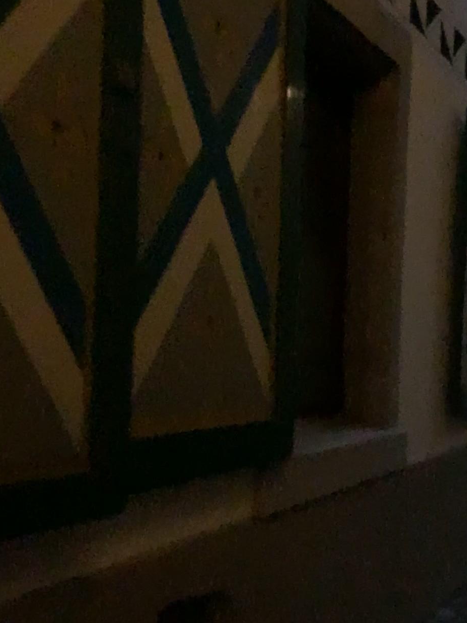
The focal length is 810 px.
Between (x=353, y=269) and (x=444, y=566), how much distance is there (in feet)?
5.28

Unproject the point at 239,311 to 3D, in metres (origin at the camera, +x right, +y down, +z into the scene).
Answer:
(0.02, 0.00, 2.23)

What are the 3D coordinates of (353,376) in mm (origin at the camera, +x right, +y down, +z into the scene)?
(502, 270, 3399)

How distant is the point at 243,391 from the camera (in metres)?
2.25

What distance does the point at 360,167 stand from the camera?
3.44m

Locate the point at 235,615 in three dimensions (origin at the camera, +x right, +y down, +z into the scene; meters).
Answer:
(0.01, 0.86, 2.32)

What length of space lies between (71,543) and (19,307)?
572mm

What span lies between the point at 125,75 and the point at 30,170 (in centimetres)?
37

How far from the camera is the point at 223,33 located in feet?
7.04

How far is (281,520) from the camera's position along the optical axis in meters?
2.53

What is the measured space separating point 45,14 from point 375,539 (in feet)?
7.84

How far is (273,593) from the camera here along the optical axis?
250cm

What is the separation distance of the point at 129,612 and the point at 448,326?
2568 mm

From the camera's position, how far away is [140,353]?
184 centimetres

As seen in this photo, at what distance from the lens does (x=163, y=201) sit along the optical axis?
1.91 metres

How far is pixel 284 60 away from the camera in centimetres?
247

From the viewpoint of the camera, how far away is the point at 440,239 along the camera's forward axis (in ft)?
12.7
